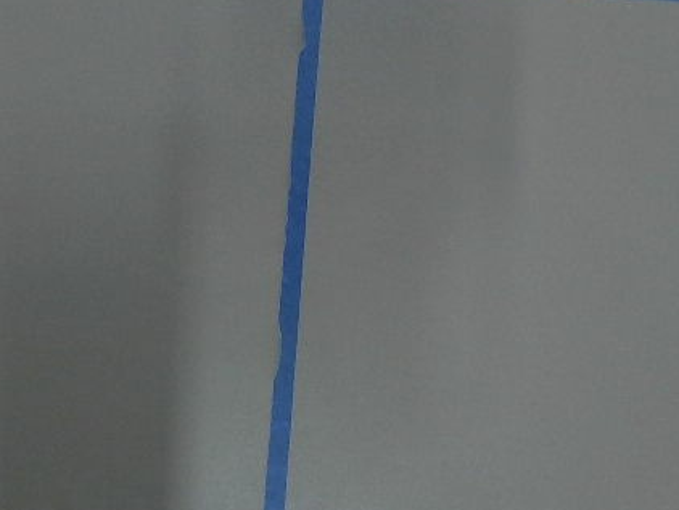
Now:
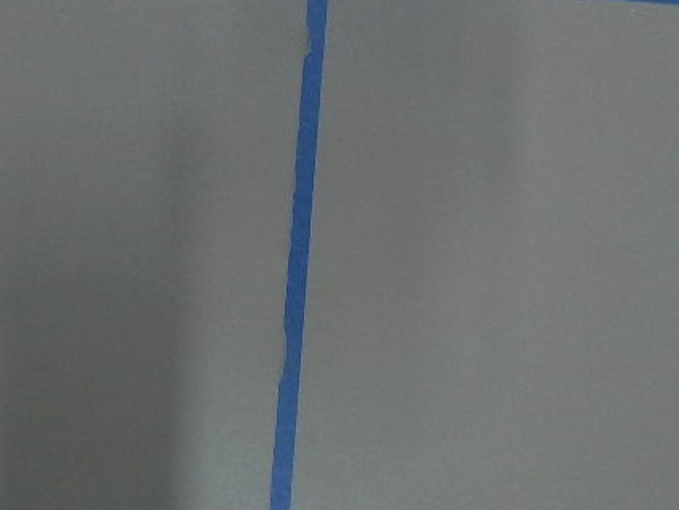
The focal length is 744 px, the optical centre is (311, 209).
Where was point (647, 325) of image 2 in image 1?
[643, 323]
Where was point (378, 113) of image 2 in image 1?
[374, 109]
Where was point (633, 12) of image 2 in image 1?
[630, 8]
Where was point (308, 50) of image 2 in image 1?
[303, 46]
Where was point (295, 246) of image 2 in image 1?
[290, 243]
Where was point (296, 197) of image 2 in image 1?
[292, 193]
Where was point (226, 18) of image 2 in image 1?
[221, 13]
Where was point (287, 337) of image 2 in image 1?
[282, 333]
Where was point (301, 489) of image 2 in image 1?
[296, 486]
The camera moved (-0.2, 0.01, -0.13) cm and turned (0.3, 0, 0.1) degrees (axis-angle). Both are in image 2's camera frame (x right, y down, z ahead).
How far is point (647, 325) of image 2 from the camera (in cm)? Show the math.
Same point in image 1: (643, 323)
Lens distortion: small
Corrected for the turn = (643, 323) rotated by (-0.3, 0, -0.1) degrees = (643, 326)
Shift in x = 643 - 647 = -4 px, too small to triangulate
Estimated depth ≈ 37.2 cm
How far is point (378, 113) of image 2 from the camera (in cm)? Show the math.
Same point in image 1: (374, 109)
Lens distortion: small
Corrected for the turn = (374, 109) rotated by (-0.3, 0, -0.1) degrees = (374, 113)
Shift in x = 374 - 378 = -4 px, too small to triangulate
Estimated depth ≈ 37.0 cm
